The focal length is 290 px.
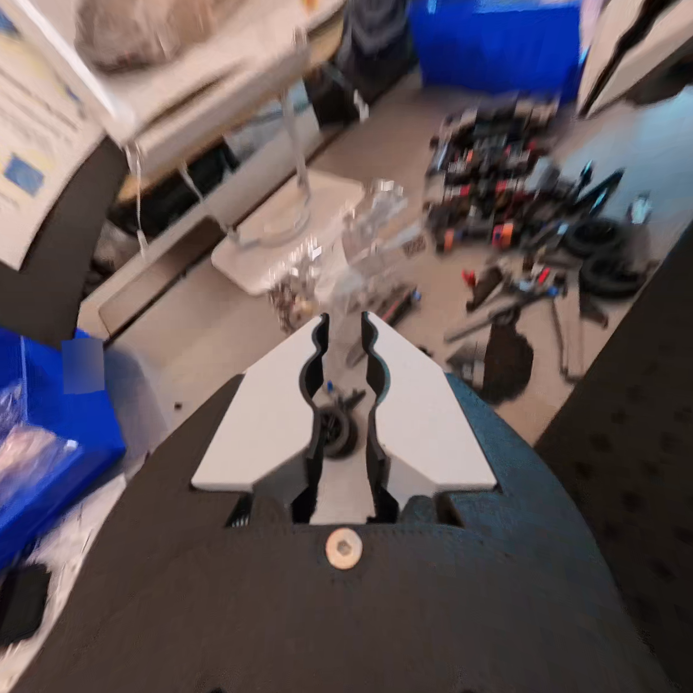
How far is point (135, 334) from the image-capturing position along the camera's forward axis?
0.432 meters

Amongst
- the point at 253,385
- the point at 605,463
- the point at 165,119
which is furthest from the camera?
the point at 165,119

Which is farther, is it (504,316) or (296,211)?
(296,211)

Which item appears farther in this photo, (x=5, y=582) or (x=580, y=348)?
(x=5, y=582)

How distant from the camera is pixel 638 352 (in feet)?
0.653

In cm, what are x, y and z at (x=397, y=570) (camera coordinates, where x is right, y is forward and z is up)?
(0.8, 4.7, -3.6)

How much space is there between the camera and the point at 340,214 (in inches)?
15.40

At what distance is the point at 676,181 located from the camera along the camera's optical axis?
272mm

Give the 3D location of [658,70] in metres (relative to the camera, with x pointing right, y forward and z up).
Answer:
(0.184, 0.172, 0.163)

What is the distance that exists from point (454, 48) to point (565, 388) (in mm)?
516

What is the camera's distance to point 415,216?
36.3 centimetres

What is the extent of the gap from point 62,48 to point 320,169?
324mm

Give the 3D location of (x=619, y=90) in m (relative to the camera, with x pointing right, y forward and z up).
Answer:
(0.165, 0.176, 0.155)

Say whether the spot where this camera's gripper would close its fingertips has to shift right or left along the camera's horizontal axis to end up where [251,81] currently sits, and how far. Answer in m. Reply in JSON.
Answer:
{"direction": "left", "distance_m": 0.090}

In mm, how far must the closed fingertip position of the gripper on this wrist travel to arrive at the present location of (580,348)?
196

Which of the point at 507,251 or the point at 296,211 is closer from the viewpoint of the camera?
the point at 507,251

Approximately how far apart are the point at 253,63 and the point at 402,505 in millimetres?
376

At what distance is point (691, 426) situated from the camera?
0.171 m

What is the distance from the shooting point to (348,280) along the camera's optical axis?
0.232 metres

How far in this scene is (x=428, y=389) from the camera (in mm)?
87

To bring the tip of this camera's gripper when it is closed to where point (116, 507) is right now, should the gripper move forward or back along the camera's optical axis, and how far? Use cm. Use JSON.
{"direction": "back", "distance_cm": 9.3}

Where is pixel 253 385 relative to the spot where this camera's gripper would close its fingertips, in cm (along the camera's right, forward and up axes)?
(-2.9, -6.2, -2.8)

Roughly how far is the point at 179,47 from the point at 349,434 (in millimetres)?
366

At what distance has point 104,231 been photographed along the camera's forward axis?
7.760ft

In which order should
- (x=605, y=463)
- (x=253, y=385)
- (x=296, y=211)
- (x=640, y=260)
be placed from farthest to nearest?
(x=296, y=211)
(x=640, y=260)
(x=605, y=463)
(x=253, y=385)

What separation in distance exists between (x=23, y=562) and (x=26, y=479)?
8.6 cm

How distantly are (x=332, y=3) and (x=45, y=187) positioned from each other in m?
0.325
